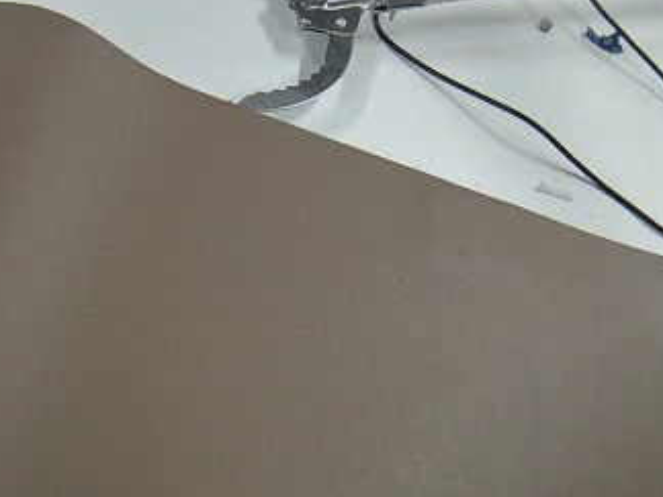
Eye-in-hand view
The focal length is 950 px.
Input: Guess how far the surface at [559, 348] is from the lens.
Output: Approximately 348mm.
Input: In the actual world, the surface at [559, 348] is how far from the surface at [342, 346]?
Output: Around 84mm.
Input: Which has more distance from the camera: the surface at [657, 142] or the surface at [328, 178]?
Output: Probably the surface at [657, 142].
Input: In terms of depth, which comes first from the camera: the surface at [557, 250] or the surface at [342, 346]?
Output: The surface at [342, 346] sits closer.
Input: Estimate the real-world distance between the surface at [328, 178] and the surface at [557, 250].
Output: Around 94mm, point to point.
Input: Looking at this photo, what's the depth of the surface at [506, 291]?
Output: The depth is 356mm.
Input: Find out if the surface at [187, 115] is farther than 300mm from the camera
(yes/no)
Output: Yes.
